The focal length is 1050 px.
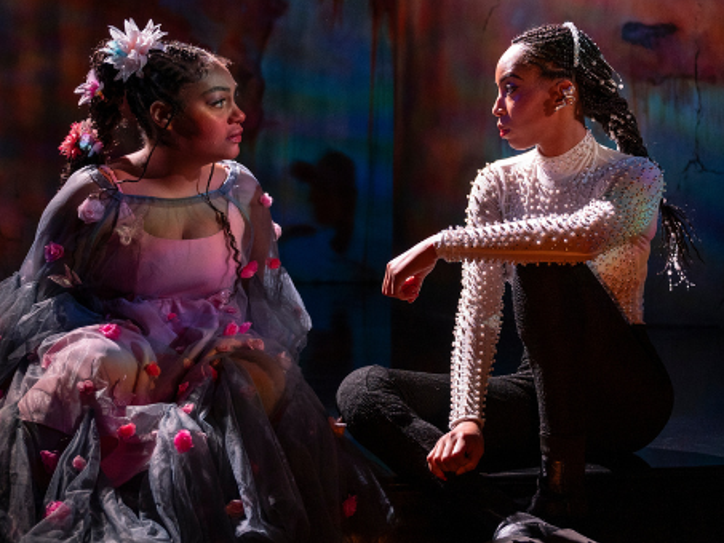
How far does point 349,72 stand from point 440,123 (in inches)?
61.6

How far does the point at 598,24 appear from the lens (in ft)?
15.4

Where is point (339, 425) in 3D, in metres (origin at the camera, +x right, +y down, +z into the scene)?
(-0.05, 0.32, 2.15)

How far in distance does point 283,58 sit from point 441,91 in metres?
1.67

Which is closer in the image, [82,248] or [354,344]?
[82,248]

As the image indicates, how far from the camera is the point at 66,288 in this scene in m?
2.14

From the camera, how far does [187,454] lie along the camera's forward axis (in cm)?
192

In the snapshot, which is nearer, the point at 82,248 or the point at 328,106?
the point at 82,248

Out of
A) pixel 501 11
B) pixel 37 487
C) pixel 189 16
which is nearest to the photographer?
pixel 37 487

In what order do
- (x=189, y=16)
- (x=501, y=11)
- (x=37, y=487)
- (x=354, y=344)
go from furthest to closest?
1. (x=189, y=16)
2. (x=501, y=11)
3. (x=354, y=344)
4. (x=37, y=487)

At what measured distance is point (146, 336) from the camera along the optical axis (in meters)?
2.06

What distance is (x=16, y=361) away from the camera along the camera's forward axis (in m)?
2.05

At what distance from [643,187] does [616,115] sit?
0.19 meters

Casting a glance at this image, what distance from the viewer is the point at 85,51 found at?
6329 mm

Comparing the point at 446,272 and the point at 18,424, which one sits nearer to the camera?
the point at 18,424

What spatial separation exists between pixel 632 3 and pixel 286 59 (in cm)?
269

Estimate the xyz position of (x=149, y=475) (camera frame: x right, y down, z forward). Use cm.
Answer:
(-38, 37, 190)

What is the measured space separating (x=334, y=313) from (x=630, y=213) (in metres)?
3.38

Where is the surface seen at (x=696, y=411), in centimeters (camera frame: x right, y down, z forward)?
(91, 38, 281)

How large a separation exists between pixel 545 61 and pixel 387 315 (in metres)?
3.30

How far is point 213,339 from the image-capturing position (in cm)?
208

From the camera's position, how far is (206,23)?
6540 mm

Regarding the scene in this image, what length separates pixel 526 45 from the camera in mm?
2102
